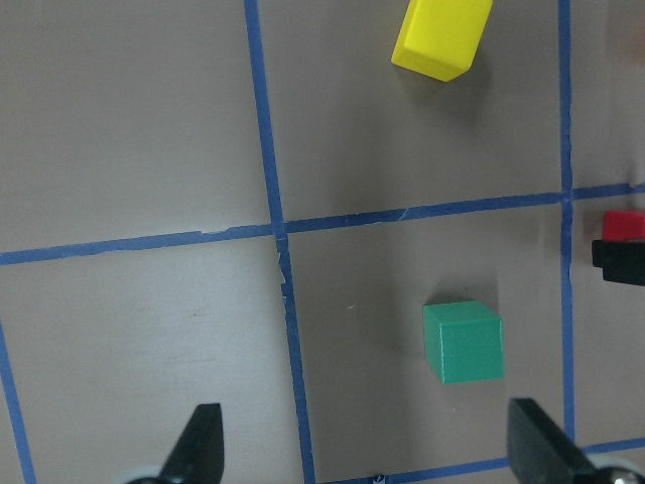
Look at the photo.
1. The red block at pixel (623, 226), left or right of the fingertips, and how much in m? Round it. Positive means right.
+0.24
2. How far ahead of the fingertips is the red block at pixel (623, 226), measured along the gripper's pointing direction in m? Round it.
0.23
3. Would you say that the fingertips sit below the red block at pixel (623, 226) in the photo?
yes
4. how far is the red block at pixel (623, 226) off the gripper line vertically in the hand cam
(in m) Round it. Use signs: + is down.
-0.05
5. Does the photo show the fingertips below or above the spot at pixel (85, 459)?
above
